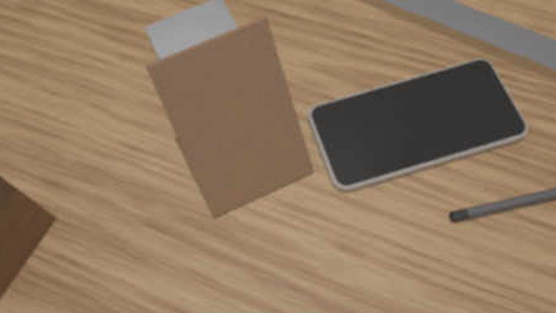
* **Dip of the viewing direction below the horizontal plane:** 66°
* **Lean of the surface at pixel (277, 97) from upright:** 38°
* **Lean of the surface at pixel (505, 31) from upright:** 90°
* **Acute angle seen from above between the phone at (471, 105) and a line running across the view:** 17°
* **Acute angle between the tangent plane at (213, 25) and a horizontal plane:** 0°
